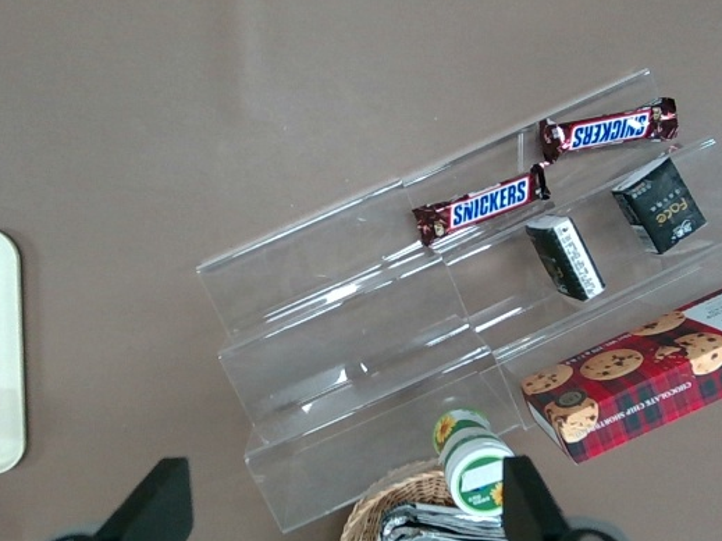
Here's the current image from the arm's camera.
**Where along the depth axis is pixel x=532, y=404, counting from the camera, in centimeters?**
Roughly 46.4 cm.

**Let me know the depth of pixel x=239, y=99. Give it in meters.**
0.557 m.

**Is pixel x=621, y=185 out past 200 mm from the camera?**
Yes

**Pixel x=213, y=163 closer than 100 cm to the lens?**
Yes

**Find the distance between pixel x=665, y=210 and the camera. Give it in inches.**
Depth: 18.6 in.

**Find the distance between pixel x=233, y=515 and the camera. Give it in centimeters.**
It's roughly 60.8 cm from the lens.

